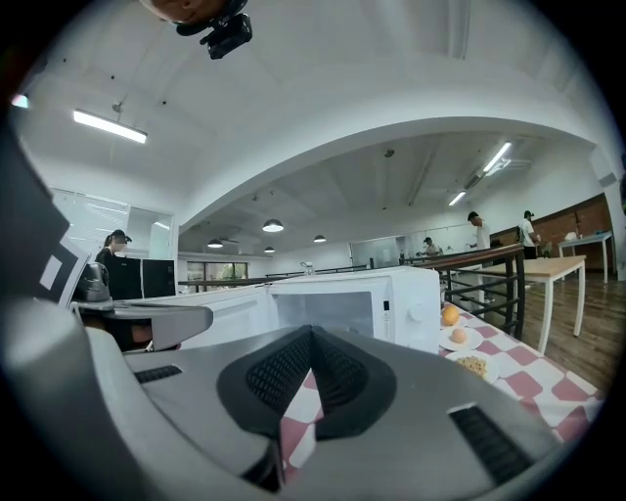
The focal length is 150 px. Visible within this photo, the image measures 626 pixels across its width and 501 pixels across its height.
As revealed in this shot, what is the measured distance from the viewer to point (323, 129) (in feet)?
3.822

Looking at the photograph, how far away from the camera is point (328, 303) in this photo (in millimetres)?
599

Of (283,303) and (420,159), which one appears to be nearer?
(283,303)

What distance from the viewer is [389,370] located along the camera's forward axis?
4.8 cm

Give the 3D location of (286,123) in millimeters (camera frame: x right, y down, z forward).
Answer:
(-290, -1395, 1326)

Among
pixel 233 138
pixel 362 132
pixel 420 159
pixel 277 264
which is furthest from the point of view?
pixel 277 264

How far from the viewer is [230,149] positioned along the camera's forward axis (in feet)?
5.469

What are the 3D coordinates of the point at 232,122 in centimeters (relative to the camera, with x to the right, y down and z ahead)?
(-108.6, -173.0, 148.7)

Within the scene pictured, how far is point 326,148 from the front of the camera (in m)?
1.194

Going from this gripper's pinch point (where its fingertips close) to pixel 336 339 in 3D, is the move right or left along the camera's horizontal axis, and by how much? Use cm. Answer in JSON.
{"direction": "right", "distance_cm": 2.2}

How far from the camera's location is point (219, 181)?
1.764m

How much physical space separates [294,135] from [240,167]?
79.6 centimetres

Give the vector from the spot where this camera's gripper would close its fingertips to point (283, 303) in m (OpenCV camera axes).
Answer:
(-0.093, 0.129, 0.375)

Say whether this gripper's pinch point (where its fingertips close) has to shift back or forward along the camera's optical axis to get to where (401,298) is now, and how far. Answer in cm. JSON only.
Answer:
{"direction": "forward", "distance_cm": 14.9}

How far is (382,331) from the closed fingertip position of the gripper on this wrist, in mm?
278

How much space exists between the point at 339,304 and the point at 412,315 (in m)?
0.362

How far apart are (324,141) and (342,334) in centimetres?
149.4

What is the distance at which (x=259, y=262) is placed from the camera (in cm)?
408.1

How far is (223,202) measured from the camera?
183.4 cm

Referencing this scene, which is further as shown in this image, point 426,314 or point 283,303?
point 283,303

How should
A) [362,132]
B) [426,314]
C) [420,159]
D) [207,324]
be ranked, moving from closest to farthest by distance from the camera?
[207,324] < [426,314] < [362,132] < [420,159]

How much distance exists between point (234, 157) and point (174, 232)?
6.443 feet

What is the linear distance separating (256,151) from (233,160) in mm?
432

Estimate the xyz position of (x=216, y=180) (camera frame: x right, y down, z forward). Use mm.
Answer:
(-1380, -1006, 1800)

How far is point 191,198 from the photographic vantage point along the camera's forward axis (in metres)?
2.135

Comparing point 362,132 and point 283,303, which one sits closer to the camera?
point 283,303

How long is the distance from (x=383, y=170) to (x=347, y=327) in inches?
107.83
